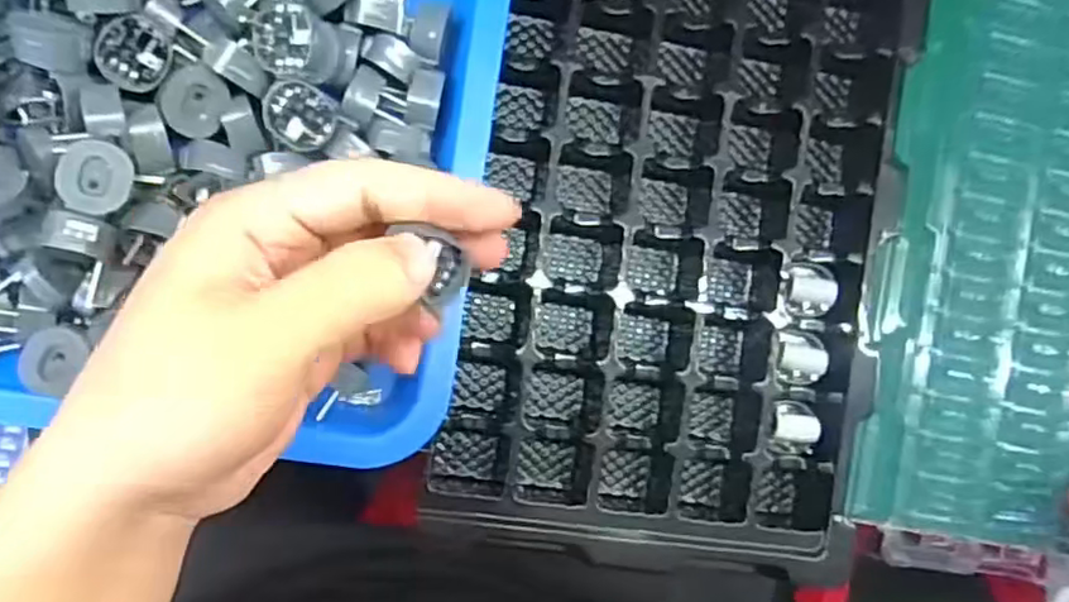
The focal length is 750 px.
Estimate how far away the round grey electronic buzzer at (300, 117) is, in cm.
31.1
